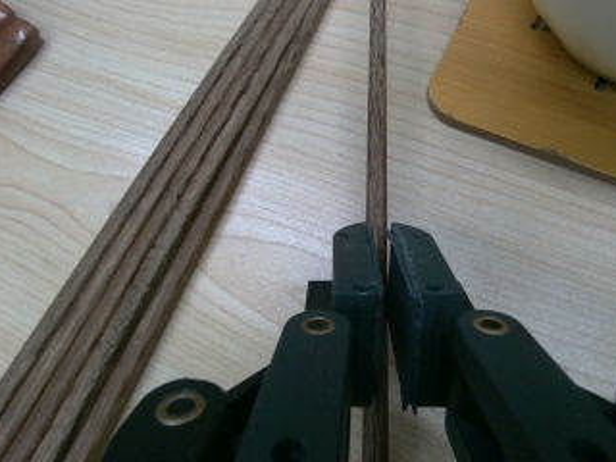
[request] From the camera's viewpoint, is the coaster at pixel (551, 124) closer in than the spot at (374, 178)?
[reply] No.
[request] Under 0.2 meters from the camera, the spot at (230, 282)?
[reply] Yes.
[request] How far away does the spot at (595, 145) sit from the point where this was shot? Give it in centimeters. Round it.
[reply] 12 centimeters.
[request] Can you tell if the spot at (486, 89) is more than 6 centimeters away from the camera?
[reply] Yes.
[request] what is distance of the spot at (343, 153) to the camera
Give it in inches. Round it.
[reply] 5 inches.
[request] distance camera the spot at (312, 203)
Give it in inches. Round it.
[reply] 5 inches.
